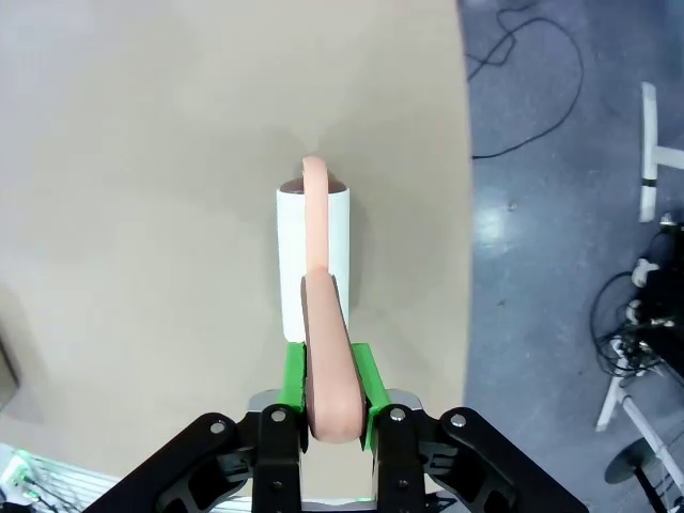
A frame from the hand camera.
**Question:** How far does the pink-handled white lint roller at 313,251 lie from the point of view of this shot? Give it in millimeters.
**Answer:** 189 millimeters.

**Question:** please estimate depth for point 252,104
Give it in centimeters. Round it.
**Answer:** 25 centimeters.

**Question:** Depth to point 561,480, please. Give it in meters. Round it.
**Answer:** 1.53 meters.

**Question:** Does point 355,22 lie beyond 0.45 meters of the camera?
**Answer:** No.

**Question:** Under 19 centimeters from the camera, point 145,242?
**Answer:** No.

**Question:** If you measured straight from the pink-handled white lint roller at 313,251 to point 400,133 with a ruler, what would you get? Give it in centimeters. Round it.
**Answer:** 11 centimeters.

